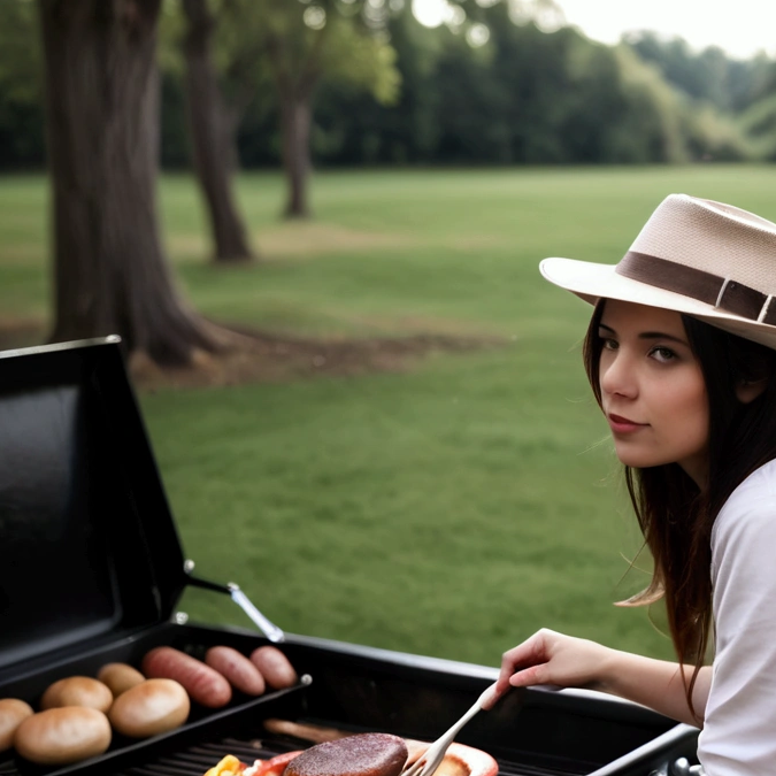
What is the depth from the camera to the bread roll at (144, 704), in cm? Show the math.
Opposite edges: (108, 711), (189, 711)
True size across the view ≈ 14.1 cm
Size in pixels = 189 − 108 = 81 px
Focal length ≈ 1430 px
Distance from the camera = focal length × true size ÷ size in pixels = 1430 × 14.1 ÷ 81 = 248.9 cm
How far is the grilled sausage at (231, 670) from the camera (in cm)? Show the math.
Opposite edges: (211, 647), (262, 693)
True size across the view ≈ 12.8 cm
Size in pixels = √((262 − 211)² + (693 − 647)²) = 69 px
Distance from the camera = focal length × true size ÷ size in pixels = 1430 × 12.8 ÷ 69 = 265.3 cm
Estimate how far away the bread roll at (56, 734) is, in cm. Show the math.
Opposite edges: (13, 743), (111, 728)
True size across the view ≈ 16.3 cm
Size in pixels = √((111 − 13)² + (743 − 728)²) = 99 px
Distance from the camera = focal length × true size ÷ size in pixels = 1430 × 16.3 ÷ 99 = 235.4 cm
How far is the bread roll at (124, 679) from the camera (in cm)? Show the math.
Opposite edges: (107, 663), (130, 688)
True size across the view ≈ 6.3 cm
Size in pixels = √((130 − 107)² + (688 − 663)²) = 34 px
Distance from the camera = focal length × true size ÷ size in pixels = 1430 × 6.3 ÷ 34 = 265.0 cm
